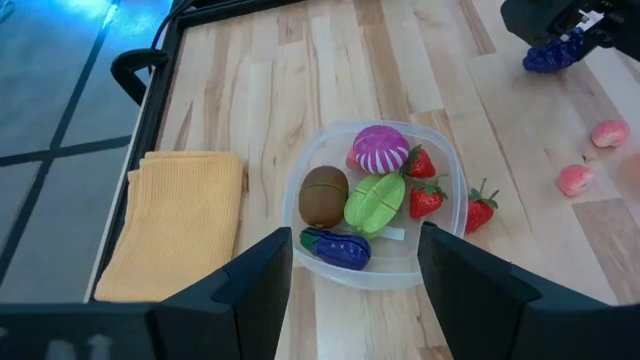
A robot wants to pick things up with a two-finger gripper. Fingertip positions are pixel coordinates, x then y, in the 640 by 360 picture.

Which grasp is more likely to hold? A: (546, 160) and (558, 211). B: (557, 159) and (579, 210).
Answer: B

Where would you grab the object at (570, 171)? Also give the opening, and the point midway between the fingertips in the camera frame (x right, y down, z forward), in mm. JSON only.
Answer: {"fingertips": [[548, 168], [595, 198]], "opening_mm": 48, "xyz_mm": [249, 0, 323]}

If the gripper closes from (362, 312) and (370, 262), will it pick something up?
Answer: Yes

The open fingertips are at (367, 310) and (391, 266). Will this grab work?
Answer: Yes

